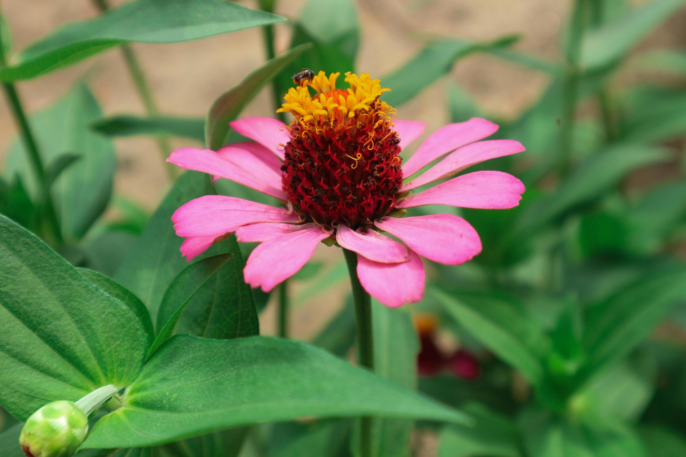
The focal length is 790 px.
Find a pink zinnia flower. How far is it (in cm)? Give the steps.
Position in the image: (346, 189)
Opposite edges: (173, 216), (521, 186)
Apparent size = sqrt((521 - 173)^2 + (216 - 186)^2) = 349 px
Actual size: about 6.7 cm
Depth = focal length * actual size / apparent size = 790 * 6.7 / 349 = 15.2 cm
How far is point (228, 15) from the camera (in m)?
0.151
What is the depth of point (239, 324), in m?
0.145
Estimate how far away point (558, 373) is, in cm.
20.6
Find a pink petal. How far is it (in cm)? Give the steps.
Position in the image: (471, 192)
Opposite edges: (396, 204), (523, 186)
Apparent size = sqrt((523 - 396)^2 + (204 - 186)^2) = 128 px
Actual size: about 2.3 cm
Depth = focal length * actual size / apparent size = 790 * 2.3 / 128 = 14.2 cm
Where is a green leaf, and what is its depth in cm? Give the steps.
Position in the image: (248, 390)
Opposite edges: (97, 423), (462, 414)
Apparent size = sqrt((462 - 97)^2 + (423 - 414)^2) = 365 px
Actual size: about 5.6 cm
Depth = focal length * actual size / apparent size = 790 * 5.6 / 365 = 12.1 cm
